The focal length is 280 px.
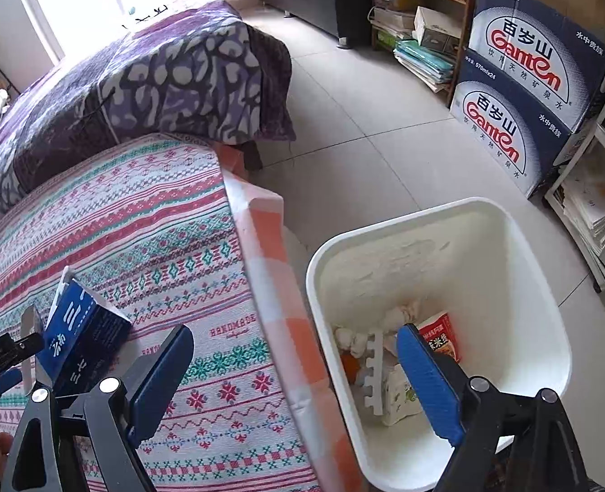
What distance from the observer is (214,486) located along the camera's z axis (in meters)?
0.14

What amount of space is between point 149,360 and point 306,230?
18.95 inches

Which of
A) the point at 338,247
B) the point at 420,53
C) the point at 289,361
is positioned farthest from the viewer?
the point at 420,53

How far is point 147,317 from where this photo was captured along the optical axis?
0.21 m

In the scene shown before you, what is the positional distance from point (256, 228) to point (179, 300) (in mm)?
94

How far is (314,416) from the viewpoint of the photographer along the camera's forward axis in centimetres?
17.2

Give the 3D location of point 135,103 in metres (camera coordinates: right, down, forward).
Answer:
(-0.276, -0.241, 0.356)

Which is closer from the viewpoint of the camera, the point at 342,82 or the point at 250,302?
the point at 250,302

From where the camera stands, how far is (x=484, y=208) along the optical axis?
0.24m

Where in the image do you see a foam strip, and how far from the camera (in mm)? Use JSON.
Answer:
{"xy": [375, 374], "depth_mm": 359}

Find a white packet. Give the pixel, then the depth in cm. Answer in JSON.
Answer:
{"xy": [400, 392], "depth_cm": 33.4}

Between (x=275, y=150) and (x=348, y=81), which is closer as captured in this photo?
(x=275, y=150)

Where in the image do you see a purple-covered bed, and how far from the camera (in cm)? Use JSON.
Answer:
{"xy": [138, 85], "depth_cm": 34.4}

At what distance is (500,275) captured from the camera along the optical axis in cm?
25.3

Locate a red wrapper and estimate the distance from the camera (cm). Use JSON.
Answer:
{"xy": [443, 333], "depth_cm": 36.0}

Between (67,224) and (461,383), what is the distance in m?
0.43

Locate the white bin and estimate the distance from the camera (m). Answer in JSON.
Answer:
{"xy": [499, 248], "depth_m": 0.246}

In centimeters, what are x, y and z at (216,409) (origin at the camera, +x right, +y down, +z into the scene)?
(-6.5, 12.3, 17.6)

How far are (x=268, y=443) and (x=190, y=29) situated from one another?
23.72 inches

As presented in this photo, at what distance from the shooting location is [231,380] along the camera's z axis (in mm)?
186

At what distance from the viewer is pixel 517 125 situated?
47.0 centimetres

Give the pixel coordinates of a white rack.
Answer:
[580, 156]

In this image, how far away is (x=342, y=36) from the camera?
0.89 meters
